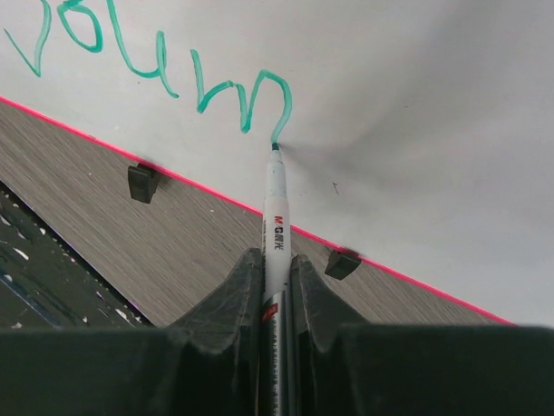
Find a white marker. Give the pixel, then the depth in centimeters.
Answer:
(277,203), 14.9 centimeters

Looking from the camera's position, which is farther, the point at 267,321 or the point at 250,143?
the point at 250,143

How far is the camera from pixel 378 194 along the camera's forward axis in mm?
184

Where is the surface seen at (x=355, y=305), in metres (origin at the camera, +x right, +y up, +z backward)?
(0.060, -0.074, -0.296)

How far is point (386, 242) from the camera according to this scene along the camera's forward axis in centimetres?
22.4

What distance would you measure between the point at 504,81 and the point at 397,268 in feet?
0.528

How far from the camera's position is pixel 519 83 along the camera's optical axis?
106 millimetres

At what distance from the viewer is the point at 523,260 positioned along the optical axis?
0.600 feet

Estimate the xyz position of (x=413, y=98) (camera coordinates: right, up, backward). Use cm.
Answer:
(4.4, 3.5, -12.6)

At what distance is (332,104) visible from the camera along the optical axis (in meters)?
0.143

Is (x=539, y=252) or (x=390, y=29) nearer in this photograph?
(x=390, y=29)

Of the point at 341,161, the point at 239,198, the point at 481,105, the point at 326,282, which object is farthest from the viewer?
the point at 326,282

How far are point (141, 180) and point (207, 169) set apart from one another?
48 mm

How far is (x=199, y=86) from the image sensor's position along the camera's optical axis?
0.166 m

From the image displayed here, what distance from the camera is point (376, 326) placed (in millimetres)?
35

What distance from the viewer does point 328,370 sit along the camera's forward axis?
0.144 feet

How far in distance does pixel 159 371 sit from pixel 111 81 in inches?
7.17
